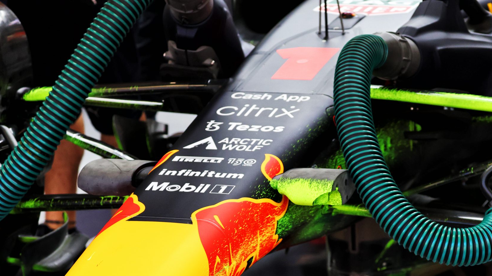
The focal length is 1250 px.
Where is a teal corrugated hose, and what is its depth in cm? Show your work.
Location: (384, 182)
Opposite edges: (336, 71), (468, 264)
Size in pixels = √((468 - 336)² + (264 - 71)²) = 234 px
Actual size ≈ 46.6 cm
Depth = focal length · actual size / size in pixels = 1250 · 46.6 / 234 = 248.9 cm
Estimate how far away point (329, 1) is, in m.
3.274
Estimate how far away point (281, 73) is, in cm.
292.2
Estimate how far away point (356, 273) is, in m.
3.282
